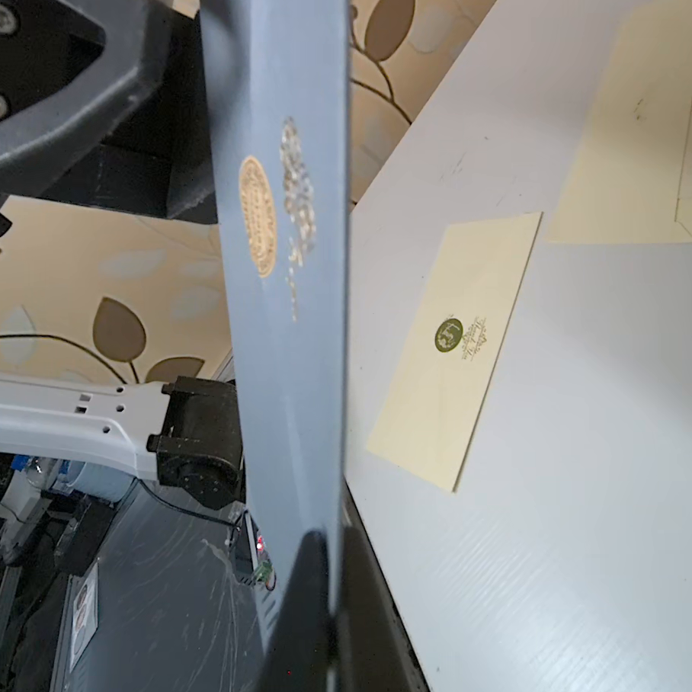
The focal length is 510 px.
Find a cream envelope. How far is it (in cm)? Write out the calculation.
Pixel: (450, 350)
Opposite edges: (409, 469), (500, 219)
Size in pixels = sqrt((500 - 409)^2 + (469 - 219)^2) = 266 px
Real size ≈ 21.6 cm
Distance = focal length * real size / size in pixels = 510 * 21.6 / 266 = 41.4 cm
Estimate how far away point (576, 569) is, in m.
0.283
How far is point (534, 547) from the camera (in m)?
0.306
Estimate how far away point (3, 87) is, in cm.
15.2
